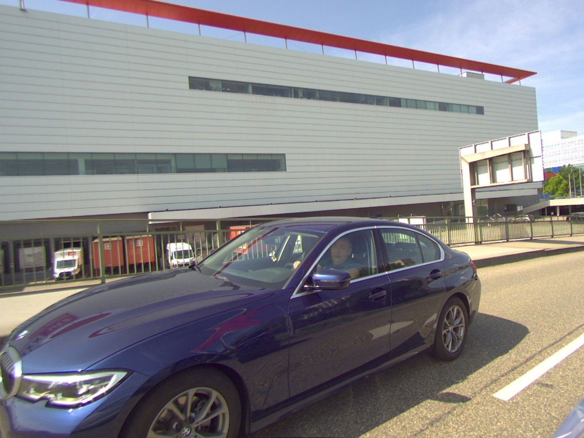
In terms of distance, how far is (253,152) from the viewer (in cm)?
4909

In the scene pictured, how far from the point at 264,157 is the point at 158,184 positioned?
47.9 feet

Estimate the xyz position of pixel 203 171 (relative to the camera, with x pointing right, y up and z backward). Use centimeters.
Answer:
(-1120, 574, -4619)

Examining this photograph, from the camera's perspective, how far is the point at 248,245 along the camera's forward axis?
3.97m

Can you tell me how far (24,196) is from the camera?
38531mm

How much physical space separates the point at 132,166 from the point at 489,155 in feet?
127

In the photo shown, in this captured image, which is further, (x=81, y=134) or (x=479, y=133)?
(x=479, y=133)

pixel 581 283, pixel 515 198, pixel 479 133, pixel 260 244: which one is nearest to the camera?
pixel 260 244

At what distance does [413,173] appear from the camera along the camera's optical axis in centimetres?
6106

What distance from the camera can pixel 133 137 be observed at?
42.9 m

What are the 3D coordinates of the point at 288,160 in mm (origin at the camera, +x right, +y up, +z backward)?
(-458, 8026, -51259)

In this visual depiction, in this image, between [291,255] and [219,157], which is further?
[219,157]

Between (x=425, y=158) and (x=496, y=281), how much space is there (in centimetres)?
5872

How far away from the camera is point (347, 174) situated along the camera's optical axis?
55376 millimetres

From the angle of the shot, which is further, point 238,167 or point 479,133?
point 479,133

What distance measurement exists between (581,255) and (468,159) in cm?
589

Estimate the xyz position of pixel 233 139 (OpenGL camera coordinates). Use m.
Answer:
(-7.67, 10.07, -47.98)

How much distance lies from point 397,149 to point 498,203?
27.8 metres

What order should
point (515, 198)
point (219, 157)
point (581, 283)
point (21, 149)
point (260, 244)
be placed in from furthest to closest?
point (515, 198) → point (219, 157) → point (21, 149) → point (581, 283) → point (260, 244)

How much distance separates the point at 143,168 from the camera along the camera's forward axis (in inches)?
1708

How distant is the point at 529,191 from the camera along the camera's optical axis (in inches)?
2625

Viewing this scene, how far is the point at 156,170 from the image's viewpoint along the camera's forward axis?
4395 cm

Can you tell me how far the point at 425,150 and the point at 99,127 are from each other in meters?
49.6
